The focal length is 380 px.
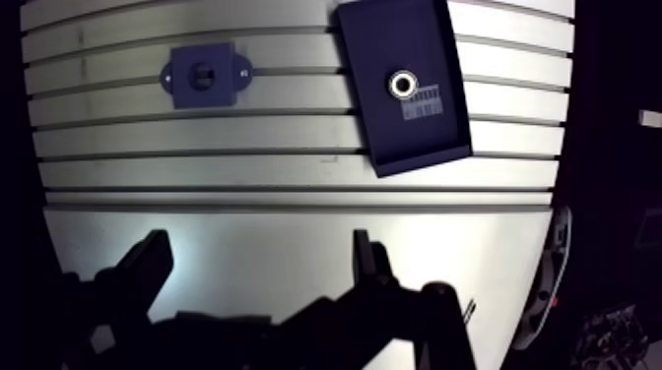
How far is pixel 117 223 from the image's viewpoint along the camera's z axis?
1.606 ft

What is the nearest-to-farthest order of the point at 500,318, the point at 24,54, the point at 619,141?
the point at 24,54 < the point at 500,318 < the point at 619,141

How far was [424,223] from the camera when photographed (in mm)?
500

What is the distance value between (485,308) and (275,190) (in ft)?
1.25

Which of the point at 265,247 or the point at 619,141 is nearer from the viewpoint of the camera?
the point at 265,247

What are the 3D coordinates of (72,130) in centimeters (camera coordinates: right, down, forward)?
(-36.7, -9.4, 44.9)

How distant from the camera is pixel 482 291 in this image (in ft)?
1.78

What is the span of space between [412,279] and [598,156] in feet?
5.08

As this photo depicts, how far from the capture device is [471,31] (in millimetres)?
411

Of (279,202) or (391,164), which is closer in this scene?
(391,164)

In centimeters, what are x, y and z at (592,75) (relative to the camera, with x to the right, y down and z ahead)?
(119.9, -54.3, 133.2)

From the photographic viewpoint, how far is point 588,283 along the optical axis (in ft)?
5.75

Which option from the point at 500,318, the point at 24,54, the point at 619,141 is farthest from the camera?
the point at 619,141

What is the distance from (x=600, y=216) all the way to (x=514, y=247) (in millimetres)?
1577

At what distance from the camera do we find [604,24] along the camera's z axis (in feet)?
4.08

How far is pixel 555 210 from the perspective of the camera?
51.3 cm

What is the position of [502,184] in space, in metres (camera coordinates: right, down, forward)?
(0.246, -0.015, 0.489)

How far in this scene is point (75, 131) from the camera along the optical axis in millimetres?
450

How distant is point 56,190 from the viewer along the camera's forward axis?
1.598 ft

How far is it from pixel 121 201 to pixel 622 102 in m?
1.99

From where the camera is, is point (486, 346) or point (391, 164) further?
point (486, 346)

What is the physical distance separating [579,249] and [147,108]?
2029 millimetres

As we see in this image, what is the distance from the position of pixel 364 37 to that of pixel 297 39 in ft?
0.26
